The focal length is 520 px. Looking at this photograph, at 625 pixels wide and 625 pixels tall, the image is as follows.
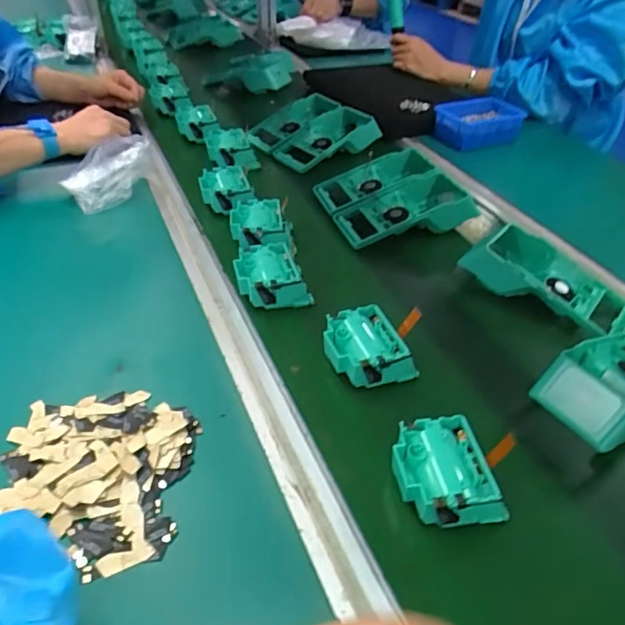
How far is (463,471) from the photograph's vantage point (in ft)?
1.282

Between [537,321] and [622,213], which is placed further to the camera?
[622,213]

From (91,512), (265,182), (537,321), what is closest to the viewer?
(91,512)

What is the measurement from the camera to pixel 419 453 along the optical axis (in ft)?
1.317

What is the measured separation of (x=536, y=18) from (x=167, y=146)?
85.3cm

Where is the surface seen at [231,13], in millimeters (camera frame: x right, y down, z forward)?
(-287, -1061, 1858)

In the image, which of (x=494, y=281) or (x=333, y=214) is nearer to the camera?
(x=494, y=281)

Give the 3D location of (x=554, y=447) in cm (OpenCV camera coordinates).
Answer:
(21.1, 11.7, 45.6)

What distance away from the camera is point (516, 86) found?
1084 mm

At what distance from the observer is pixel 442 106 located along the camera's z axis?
1.001 metres

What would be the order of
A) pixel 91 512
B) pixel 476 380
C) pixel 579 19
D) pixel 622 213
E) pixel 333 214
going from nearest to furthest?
pixel 91 512
pixel 476 380
pixel 333 214
pixel 579 19
pixel 622 213

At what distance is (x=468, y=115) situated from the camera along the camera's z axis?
102.1 centimetres

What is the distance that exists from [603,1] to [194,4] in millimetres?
1152

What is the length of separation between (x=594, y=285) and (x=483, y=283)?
12.7 cm

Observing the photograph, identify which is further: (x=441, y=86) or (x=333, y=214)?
(x=441, y=86)

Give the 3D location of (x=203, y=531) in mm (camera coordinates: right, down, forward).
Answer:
(-79, 160, 382)

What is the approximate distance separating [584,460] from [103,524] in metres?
0.388

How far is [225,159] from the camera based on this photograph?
0.826 m

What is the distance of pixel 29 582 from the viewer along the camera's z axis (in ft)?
0.886

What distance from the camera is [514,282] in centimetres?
58.8

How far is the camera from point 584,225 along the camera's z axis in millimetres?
1128

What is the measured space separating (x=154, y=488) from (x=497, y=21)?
49.66 inches

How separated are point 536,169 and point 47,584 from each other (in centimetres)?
108.7
